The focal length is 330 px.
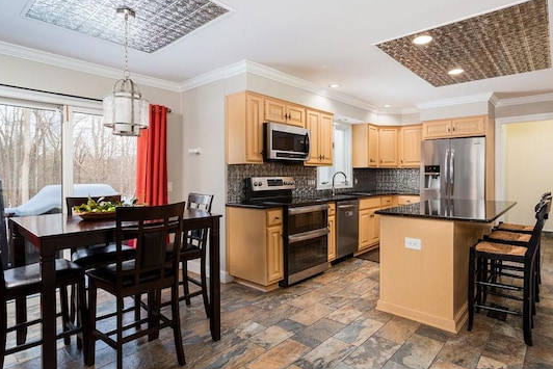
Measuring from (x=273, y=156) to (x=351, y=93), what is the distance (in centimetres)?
194

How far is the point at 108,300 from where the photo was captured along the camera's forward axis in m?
3.43

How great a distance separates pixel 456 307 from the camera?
2.63m

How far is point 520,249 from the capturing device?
2522mm

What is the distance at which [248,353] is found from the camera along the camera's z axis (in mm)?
2343

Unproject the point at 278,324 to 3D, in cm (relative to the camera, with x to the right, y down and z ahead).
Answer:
(2, 117, 278)

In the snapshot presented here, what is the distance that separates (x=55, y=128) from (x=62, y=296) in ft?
6.76

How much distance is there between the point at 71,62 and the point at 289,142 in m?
2.48

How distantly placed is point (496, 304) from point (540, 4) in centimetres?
259

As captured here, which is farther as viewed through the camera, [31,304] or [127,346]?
[31,304]

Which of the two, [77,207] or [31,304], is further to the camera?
[31,304]

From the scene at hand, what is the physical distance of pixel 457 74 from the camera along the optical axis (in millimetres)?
3903

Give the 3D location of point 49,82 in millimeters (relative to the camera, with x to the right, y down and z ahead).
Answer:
(-2293, -1037, 3457)

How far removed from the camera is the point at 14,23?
2754mm

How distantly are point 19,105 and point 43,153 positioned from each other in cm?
50

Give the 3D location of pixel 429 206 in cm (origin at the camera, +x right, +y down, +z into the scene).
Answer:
(157, 22, 329)

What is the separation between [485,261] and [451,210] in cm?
67

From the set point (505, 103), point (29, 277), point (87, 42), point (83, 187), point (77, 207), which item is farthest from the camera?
point (505, 103)

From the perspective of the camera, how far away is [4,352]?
1905 millimetres

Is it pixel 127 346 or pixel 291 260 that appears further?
pixel 291 260

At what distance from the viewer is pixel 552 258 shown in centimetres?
469

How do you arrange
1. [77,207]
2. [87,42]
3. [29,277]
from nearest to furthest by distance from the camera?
[29,277]
[77,207]
[87,42]

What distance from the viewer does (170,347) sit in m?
2.46
